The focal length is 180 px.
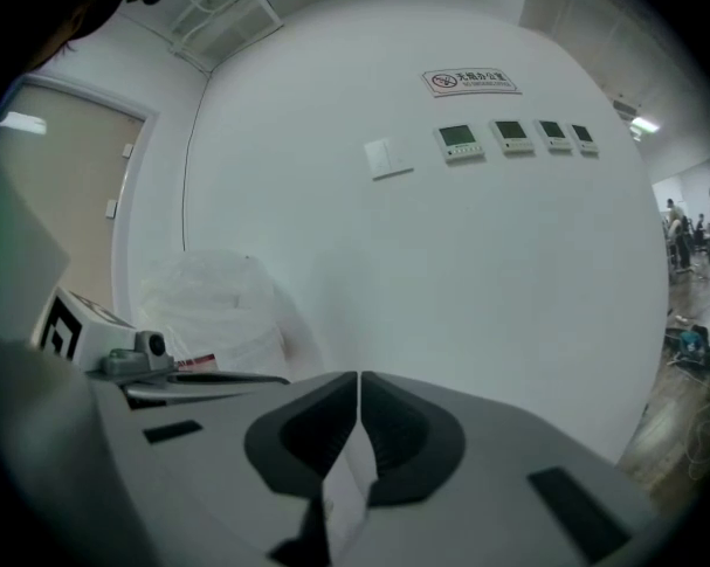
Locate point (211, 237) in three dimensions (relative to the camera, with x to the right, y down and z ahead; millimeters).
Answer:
(-490, -157, 494)

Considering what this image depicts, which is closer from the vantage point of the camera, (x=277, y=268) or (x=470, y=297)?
(x=470, y=297)

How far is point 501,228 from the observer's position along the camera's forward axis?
0.27 meters

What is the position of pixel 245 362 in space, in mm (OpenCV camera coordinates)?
(-179, 129, 245)

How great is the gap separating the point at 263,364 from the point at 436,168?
1.621 feet

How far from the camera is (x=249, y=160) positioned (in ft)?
1.44

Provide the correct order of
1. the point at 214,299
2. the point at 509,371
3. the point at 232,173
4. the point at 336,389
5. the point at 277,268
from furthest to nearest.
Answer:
the point at 232,173
the point at 277,268
the point at 509,371
the point at 214,299
the point at 336,389

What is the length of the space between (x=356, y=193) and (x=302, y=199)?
13.2 centimetres

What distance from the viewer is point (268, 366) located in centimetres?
28.3

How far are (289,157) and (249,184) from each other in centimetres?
15.0

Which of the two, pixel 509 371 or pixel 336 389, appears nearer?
pixel 336 389

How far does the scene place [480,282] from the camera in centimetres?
28.5

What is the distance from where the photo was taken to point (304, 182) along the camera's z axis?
0.38m

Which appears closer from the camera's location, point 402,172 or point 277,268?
point 402,172

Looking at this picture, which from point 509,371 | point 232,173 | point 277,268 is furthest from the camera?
point 232,173

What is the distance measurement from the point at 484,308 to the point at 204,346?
0.48 metres

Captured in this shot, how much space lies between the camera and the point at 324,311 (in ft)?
1.24

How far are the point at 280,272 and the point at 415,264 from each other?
0.31 m

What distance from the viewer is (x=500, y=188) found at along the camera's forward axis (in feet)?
0.86

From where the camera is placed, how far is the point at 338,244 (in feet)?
1.19

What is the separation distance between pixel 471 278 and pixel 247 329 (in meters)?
0.40

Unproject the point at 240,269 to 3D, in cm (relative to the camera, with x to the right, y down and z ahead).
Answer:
(-18.5, -2.3, 25.5)

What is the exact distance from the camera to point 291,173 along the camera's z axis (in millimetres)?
392
